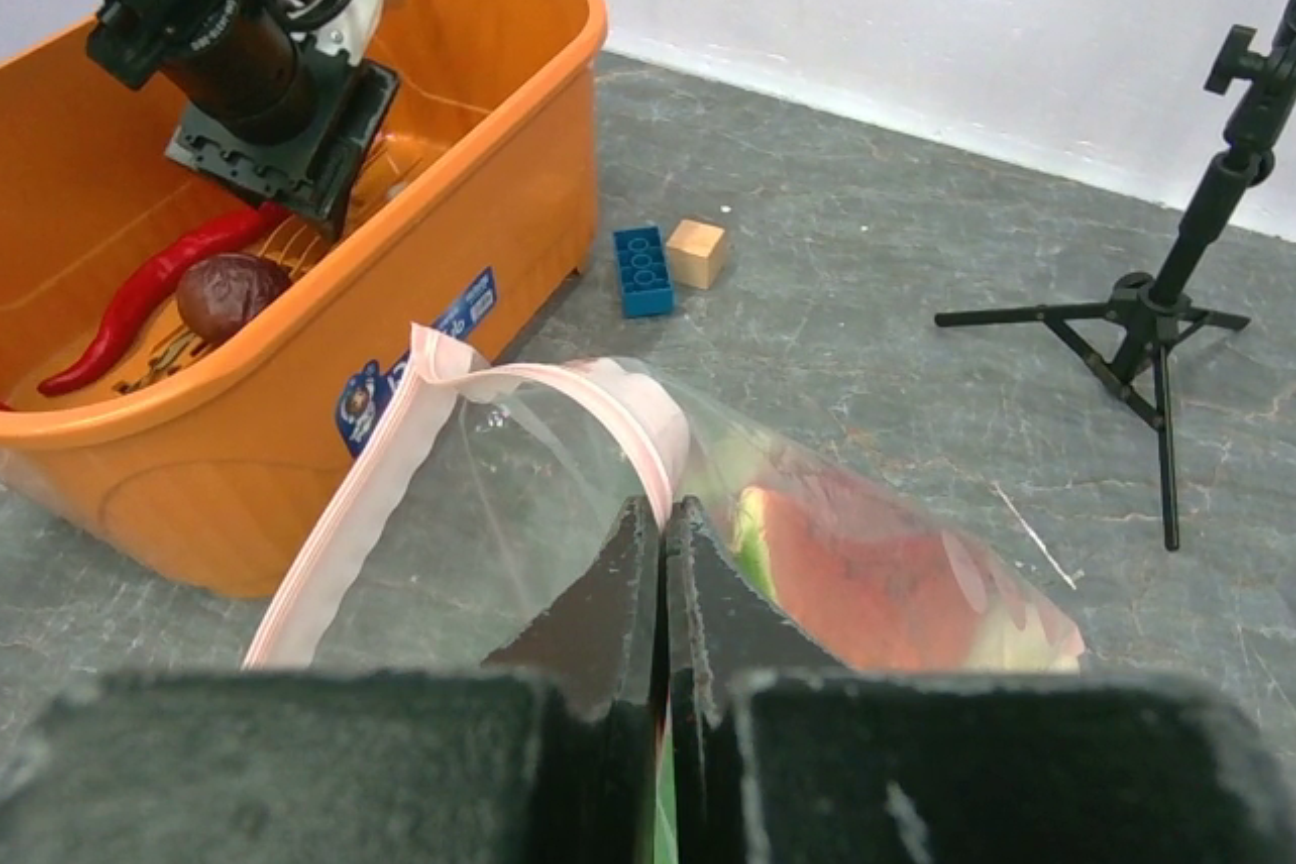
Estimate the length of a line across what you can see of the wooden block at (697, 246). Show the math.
Physical span ≈ 4.1 cm
Endpoints: (688, 285), (703, 223)
Apparent span = √((703 − 688)² + (285 − 223)²) = 64 px
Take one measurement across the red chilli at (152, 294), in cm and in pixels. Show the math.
Physical span ≈ 15.8 cm
Endpoints: (40, 391), (249, 211)
Apparent span = √((249 − 40)² + (391 − 211)²) = 276 px
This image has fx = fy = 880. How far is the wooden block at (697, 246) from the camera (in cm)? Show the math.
Depth = focal length × physical span / apparent span = 880 × 4.1 / 64 = 56.4 cm
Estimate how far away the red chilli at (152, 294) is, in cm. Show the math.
Depth = focal length × physical span / apparent span = 880 × 15.8 / 276 = 50.4 cm
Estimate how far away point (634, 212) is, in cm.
61.7
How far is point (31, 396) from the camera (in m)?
0.488
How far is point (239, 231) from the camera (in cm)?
54.1
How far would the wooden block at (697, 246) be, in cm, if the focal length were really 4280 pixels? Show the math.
Depth = focal length × physical span / apparent span = 4280 × 4.1 / 64 = 274.2 cm
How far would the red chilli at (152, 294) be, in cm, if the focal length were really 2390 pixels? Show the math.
Depth = focal length × physical span / apparent span = 2390 × 15.8 / 276 = 136.8 cm
